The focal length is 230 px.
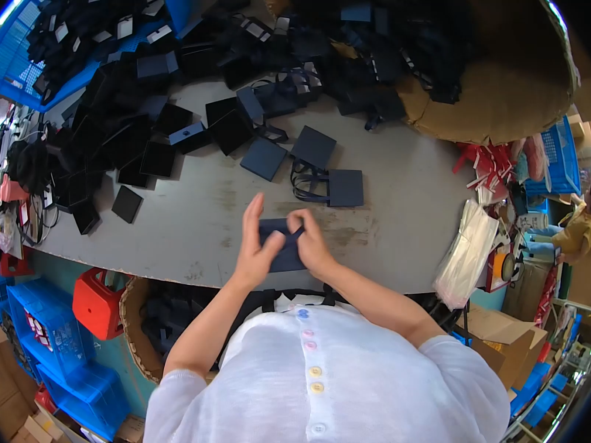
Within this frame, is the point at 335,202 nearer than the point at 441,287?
Yes

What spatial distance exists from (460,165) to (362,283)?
2.011 ft

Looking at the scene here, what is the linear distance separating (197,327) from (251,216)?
8.08 inches

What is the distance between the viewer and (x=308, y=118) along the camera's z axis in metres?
0.573

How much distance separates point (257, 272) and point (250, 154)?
317 mm

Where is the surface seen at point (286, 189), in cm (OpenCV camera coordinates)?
(-2.3, -8.2, 57.6)

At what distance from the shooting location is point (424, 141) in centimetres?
61.4

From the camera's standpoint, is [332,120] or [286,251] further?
[332,120]

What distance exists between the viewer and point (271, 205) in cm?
57.1

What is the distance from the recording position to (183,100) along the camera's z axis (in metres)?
0.532

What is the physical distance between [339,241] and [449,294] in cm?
46.2

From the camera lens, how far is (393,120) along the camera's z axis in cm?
60.1

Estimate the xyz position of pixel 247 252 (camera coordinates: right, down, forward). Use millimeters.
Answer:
(-73, 48, 343)

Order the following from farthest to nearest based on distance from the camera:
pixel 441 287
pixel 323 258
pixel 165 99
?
pixel 441 287
pixel 165 99
pixel 323 258

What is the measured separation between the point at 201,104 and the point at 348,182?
17.29 inches

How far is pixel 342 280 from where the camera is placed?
0.371 meters

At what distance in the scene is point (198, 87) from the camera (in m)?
0.532

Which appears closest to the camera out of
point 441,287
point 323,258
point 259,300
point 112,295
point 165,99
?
point 323,258

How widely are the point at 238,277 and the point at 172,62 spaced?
58.4 centimetres

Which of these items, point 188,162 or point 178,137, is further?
point 188,162

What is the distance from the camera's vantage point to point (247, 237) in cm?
35.6

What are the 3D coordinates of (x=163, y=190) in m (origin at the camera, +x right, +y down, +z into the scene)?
(-0.350, -0.084, 0.534)

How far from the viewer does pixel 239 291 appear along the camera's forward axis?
336 millimetres
